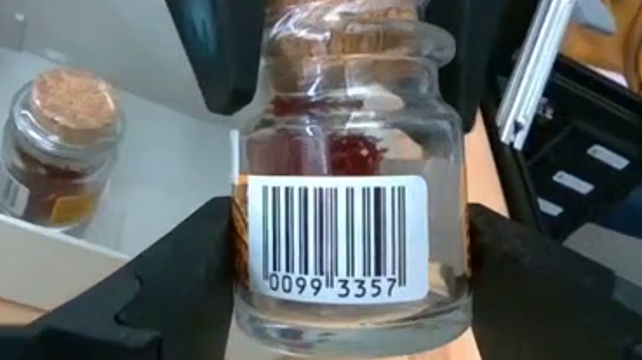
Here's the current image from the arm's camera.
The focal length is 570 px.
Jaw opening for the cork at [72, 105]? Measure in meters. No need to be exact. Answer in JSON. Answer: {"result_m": 0.03}
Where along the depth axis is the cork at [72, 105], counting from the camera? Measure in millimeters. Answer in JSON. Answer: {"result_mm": 187}
